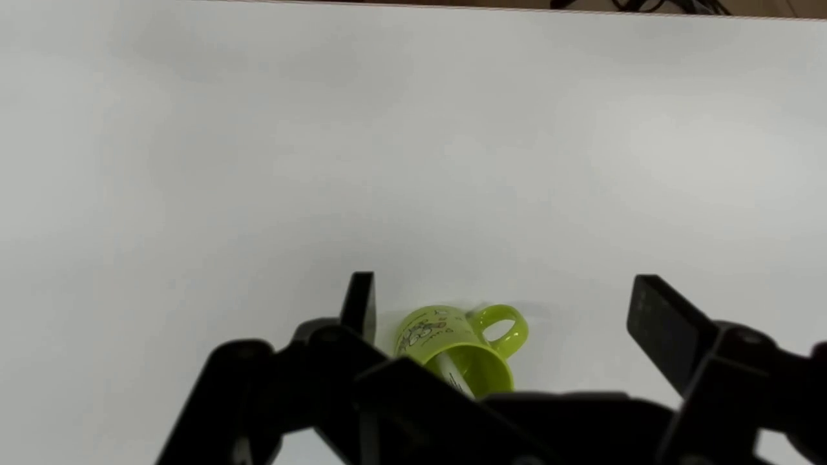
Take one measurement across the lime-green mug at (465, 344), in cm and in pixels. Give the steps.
Physical size ~ 10.1 cm
Edges: (400, 327), (509, 356)
Size in the image = sqrt((509 - 400)**2 + (356 - 327)**2) = 113 px
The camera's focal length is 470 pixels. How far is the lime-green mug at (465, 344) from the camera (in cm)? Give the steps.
Depth = focal length * physical size / size in the image = 470 * 10.1 / 113 = 42.0 cm
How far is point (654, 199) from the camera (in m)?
0.473
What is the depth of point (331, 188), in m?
0.417
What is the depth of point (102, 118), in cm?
37.7
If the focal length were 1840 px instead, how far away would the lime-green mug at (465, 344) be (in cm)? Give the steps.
Depth = focal length * physical size / size in the image = 1840 * 10.1 / 113 = 164.5 cm
